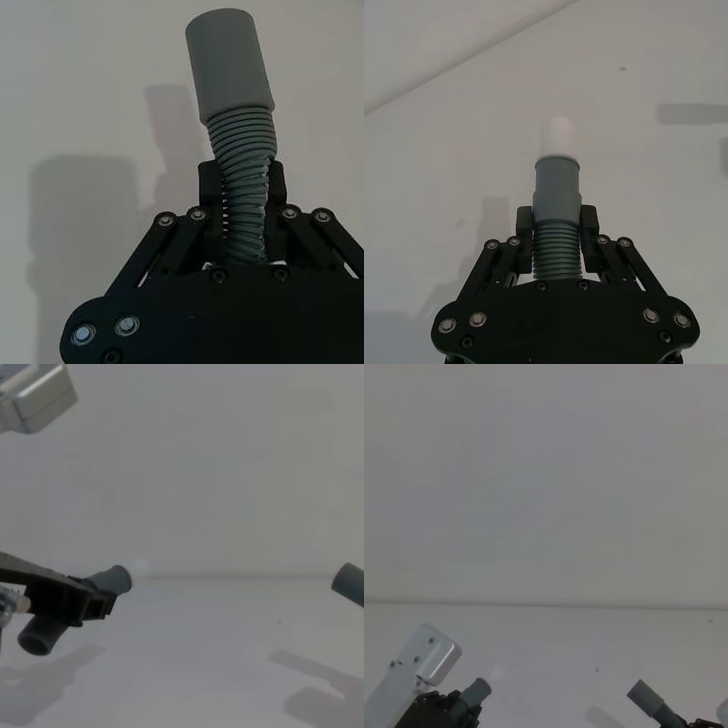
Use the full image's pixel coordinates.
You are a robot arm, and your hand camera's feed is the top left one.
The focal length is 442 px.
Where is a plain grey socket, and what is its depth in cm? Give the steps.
Position in the image: (232, 67)
Edges: (192, 71), (262, 56)
Size in pixels = √((262 − 192)² + (71 − 56)²) = 72 px
Real size ≈ 2.9 cm
Distance from the camera = focal length × real size ÷ size in pixels = 442 × 2.9 ÷ 72 = 17.8 cm
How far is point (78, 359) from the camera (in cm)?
9.8
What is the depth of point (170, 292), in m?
0.115
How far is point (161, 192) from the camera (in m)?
0.268
